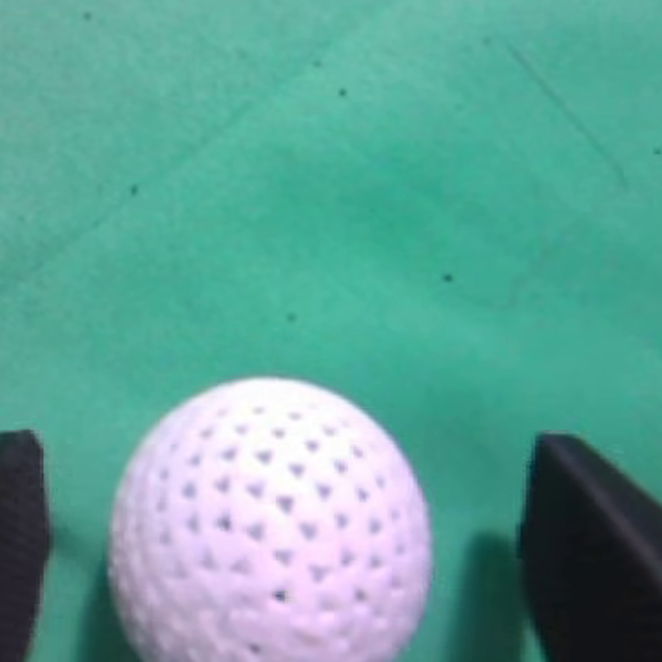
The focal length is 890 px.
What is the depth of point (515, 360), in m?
0.141
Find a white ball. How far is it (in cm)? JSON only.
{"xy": [272, 543], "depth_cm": 9.3}
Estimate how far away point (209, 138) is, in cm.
13.9
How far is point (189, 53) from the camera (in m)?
0.140
